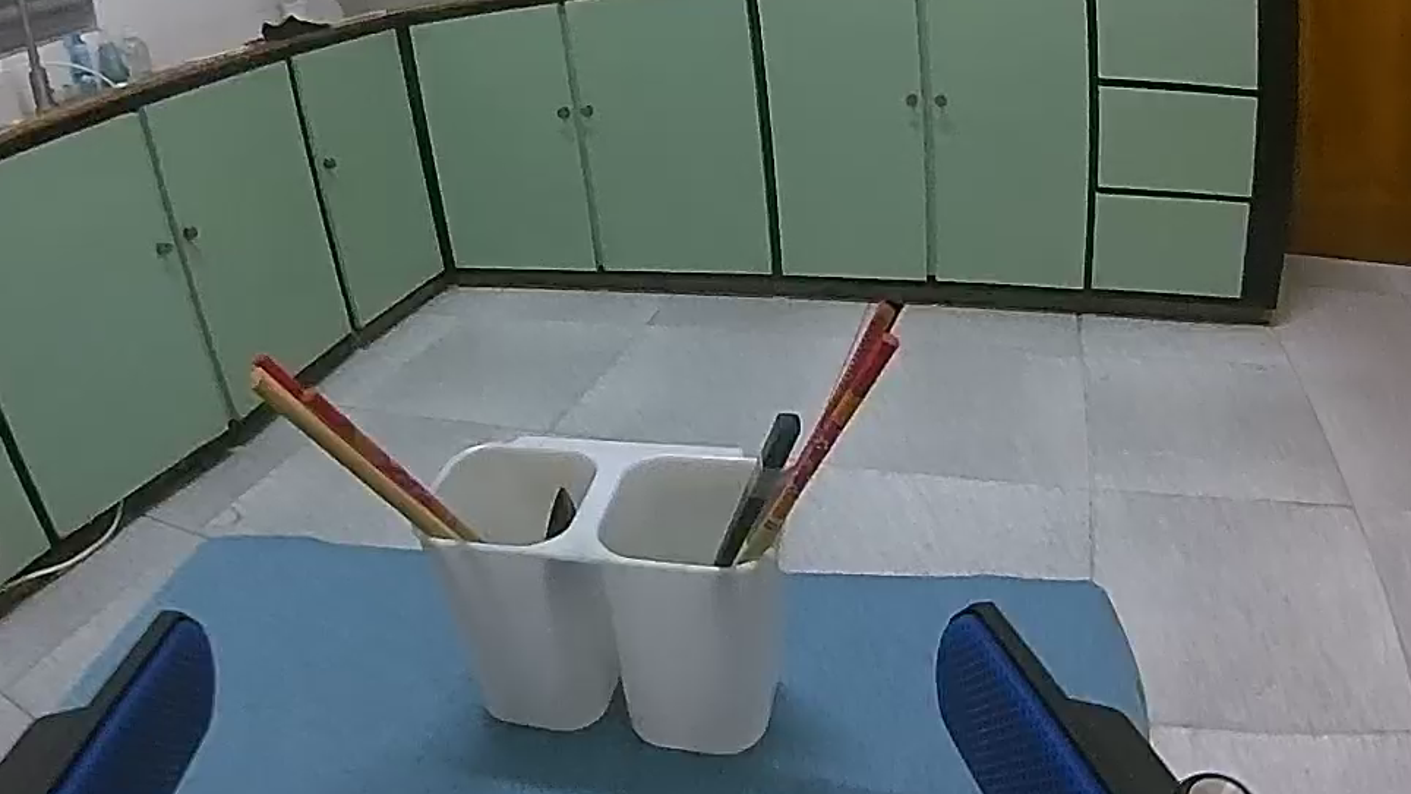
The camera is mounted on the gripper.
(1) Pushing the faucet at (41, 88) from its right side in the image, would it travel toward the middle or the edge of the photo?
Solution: the edge
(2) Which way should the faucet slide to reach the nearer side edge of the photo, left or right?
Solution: left
